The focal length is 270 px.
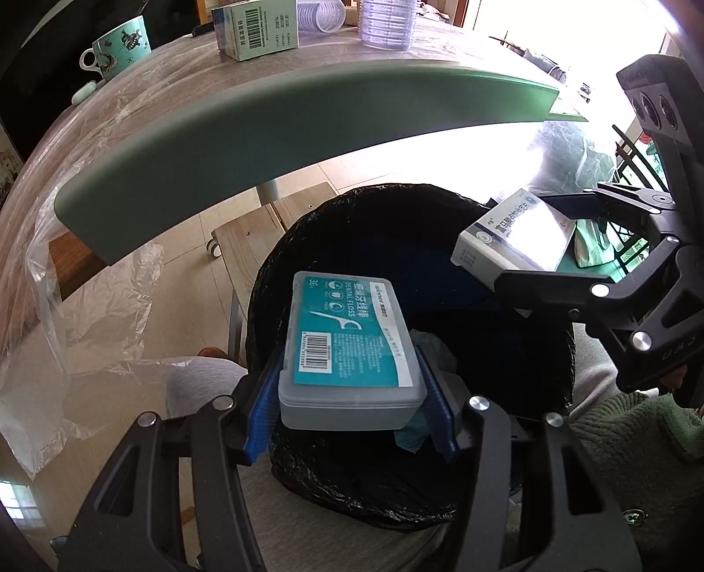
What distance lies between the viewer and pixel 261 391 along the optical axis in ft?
0.268

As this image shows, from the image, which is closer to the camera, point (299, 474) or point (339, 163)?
point (299, 474)

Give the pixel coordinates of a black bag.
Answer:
(439, 484)

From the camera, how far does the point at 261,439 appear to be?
0.072 m

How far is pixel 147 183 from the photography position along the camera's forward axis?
2.44 inches

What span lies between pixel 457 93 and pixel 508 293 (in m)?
0.095

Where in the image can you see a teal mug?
(118, 48)

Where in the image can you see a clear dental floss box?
[348, 348]

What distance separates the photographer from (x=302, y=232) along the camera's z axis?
0.173m

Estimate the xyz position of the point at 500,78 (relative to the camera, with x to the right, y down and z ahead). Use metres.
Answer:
(0.080, -0.111, 0.094)

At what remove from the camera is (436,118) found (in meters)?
0.104

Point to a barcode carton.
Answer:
[260, 30]

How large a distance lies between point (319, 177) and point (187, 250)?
2.091 feet

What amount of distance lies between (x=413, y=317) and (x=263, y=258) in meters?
0.288

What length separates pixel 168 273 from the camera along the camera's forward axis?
894 mm

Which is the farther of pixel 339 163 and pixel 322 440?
pixel 339 163

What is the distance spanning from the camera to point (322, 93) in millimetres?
71

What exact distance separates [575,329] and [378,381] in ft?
0.777

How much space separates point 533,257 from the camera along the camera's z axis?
11.0 cm

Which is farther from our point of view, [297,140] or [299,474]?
[299,474]

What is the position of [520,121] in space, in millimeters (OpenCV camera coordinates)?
(119, -115, 133)
